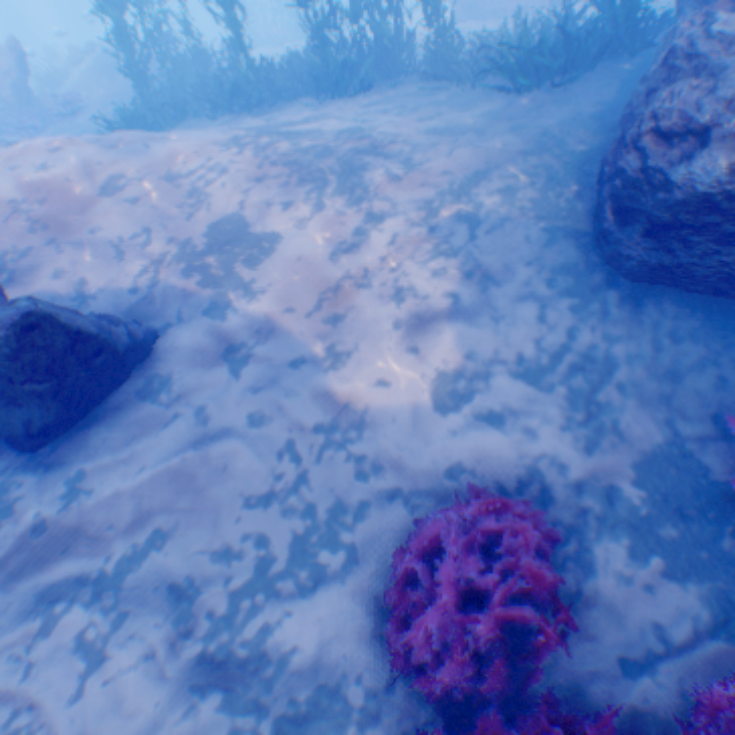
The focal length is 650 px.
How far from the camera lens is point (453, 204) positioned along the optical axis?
25.0 ft

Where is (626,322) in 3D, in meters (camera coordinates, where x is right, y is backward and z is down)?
(2.59, -6.38, -0.49)

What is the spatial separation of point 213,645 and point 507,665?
2.09 metres

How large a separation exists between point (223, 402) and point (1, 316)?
2076mm

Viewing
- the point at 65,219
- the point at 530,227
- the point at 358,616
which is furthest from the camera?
the point at 65,219

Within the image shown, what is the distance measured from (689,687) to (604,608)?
27.0 inches

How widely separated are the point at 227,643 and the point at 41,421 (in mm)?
2879

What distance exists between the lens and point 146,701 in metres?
4.86

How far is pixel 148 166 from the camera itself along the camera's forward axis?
894cm

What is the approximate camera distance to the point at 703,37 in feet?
19.9

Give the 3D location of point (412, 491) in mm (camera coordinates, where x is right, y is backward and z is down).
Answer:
(396, -5750, 1001)

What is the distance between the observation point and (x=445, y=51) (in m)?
11.3

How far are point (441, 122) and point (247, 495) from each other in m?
6.35

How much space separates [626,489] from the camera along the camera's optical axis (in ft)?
18.0

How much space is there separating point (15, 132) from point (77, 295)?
1602 cm

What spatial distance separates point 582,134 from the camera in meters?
8.15

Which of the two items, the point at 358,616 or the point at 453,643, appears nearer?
the point at 453,643

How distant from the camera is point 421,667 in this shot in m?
4.81

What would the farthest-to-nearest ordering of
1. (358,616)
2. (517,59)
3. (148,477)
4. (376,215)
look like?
1. (517,59)
2. (376,215)
3. (148,477)
4. (358,616)

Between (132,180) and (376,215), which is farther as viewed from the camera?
(132,180)

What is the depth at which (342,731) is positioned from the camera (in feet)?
15.2

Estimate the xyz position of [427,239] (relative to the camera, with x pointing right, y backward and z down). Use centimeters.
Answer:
(70, -734, -152)
